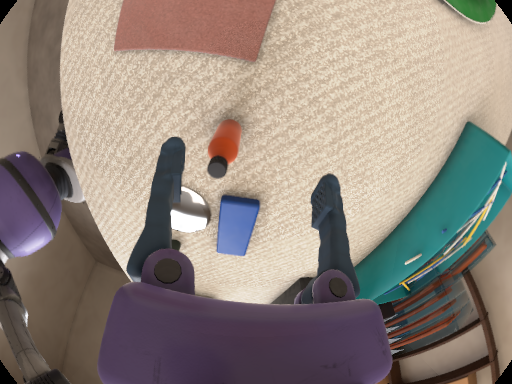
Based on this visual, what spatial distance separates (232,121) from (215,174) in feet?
0.421

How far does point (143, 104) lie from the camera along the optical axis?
0.907 ft

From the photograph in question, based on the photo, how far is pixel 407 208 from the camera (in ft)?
1.526

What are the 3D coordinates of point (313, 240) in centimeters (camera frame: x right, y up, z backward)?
(17.7, -15.0, -53.7)

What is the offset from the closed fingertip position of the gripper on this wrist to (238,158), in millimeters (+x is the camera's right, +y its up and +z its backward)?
(-33, 50, -225)

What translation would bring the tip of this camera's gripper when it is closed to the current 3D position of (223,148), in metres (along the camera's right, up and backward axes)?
(-0.040, 0.040, -0.095)

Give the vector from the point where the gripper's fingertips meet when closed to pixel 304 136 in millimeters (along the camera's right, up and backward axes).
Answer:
(93, 89, -195)

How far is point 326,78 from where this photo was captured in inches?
10.16

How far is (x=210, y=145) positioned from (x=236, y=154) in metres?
0.038

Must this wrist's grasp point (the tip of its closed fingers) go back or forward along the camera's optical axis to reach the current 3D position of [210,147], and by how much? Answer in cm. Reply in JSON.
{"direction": "forward", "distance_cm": 10.4}

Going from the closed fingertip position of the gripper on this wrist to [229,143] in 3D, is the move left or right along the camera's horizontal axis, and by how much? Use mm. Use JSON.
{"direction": "left", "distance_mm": 33}

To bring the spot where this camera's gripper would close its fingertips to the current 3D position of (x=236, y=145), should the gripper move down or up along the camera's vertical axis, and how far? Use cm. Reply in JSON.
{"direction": "up", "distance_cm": 4.7}

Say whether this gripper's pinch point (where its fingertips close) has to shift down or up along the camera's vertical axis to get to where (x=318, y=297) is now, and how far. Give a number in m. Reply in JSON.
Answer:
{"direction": "down", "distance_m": 0.056}

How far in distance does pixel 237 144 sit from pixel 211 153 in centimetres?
4.1

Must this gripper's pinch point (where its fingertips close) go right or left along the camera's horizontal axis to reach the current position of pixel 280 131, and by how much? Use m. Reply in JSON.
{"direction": "right", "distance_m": 0.047}

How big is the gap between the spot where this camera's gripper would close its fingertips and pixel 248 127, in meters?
0.210

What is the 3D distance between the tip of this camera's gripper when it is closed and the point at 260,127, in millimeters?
210

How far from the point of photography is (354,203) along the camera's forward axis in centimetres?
44.2

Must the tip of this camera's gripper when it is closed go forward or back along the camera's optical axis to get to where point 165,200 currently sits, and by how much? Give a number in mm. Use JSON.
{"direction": "back", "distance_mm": 57}

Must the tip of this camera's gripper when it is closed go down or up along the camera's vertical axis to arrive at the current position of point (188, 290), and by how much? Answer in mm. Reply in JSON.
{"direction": "down", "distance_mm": 47}
